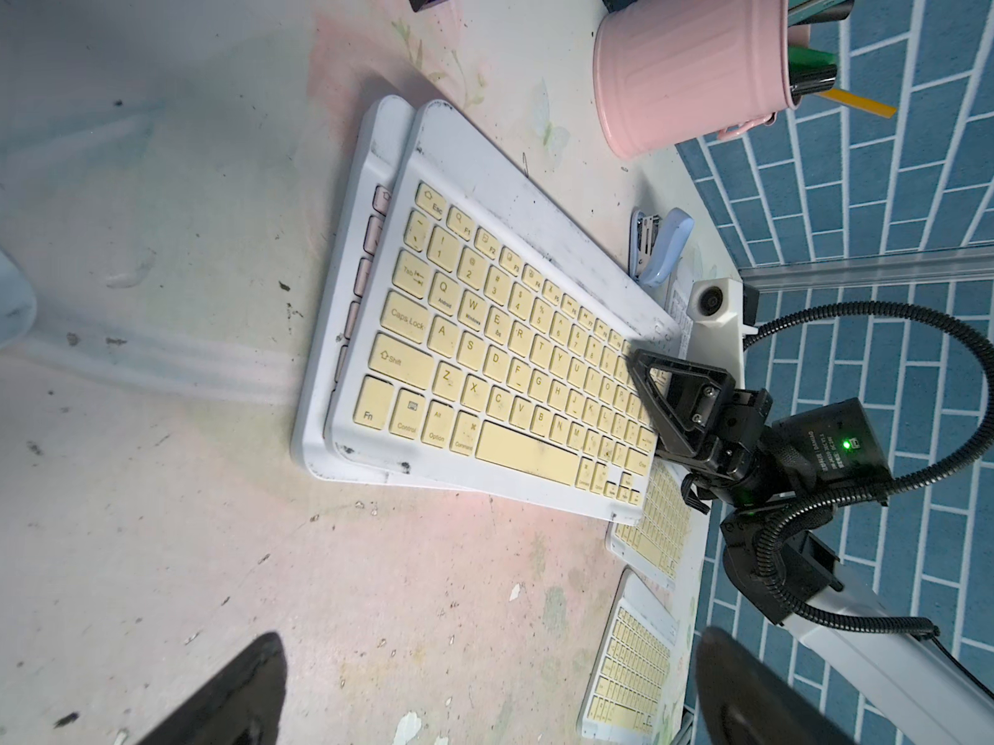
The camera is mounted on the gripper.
How far would my fingertips travel in a straight line to get to the white keyboard at pixel (485, 397) (millimeters)? Tell me briefly. Answer: The white keyboard at pixel (485, 397) lies roughly 130 millimetres from the fingertips.
